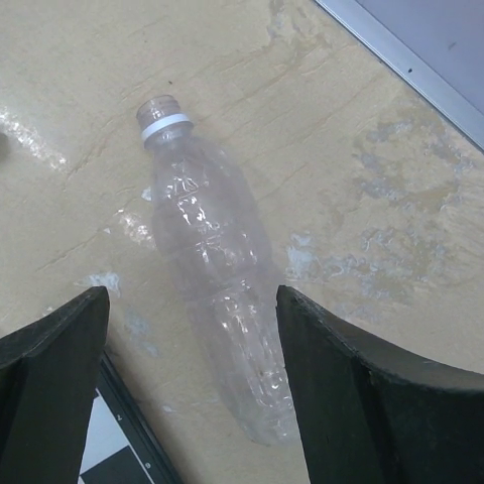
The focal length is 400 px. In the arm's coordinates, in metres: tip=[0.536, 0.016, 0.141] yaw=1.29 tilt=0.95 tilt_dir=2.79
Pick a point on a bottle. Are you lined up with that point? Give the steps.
Bottle: pixel (211, 239)
Going straight down, the gripper lands at: (179, 288)
Offset right in the image ≈ 0.016 m
Offset up in the image ≈ 0.028 m
Image right, in the arm's axes = (cos(yaw), sin(yaw)) = (cos(1.29), sin(1.29)) = (0.277, 0.961)
Image up, in the arm's axes = (-sin(yaw), cos(yaw)) = (-0.961, 0.277)
Move = offset right × image right + offset up × image up = 0.016 × (0.277, 0.961) + 0.028 × (-0.961, 0.277) = (-0.022, 0.023) m
Goal = tip + move = (0.536, 0.016) + (-0.022, 0.023) = (0.514, 0.039) m
Length of the move = √((-0.022)² + 0.023²) = 0.032 m
Lined up (within 0.02 m)? 0.032 ≥ 0.02, so no
